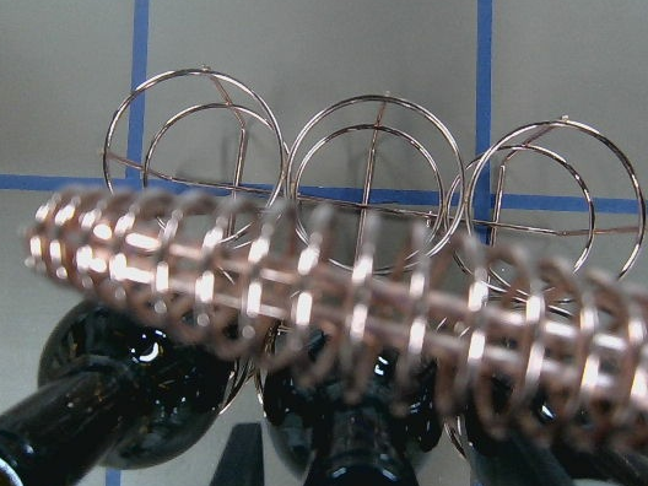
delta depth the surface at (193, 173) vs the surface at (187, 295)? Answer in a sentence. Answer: It's 12.5 in farther away.
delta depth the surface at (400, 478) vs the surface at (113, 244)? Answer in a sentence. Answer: It's 2.7 in farther away.
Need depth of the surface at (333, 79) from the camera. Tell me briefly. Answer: 15.0 in, roughly.
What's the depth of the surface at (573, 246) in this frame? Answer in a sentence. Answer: The depth is 14.6 in.
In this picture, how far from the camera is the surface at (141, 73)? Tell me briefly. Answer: Maybe 15.3 in.
